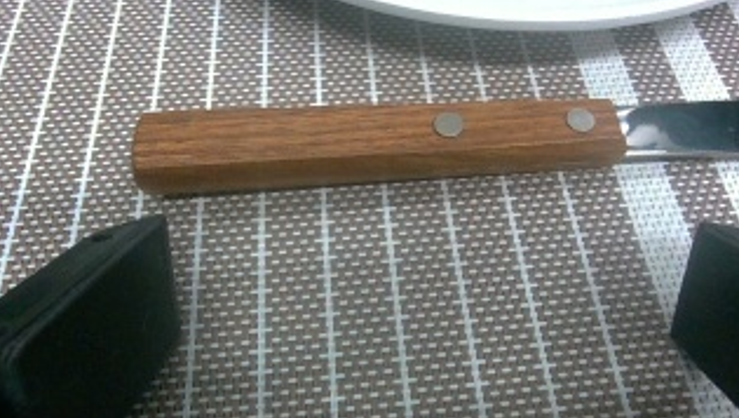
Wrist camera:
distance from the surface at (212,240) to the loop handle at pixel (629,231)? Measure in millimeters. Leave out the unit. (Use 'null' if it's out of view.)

null

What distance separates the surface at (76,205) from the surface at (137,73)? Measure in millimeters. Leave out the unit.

37

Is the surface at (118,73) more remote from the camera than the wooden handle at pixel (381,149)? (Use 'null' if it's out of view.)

Yes.

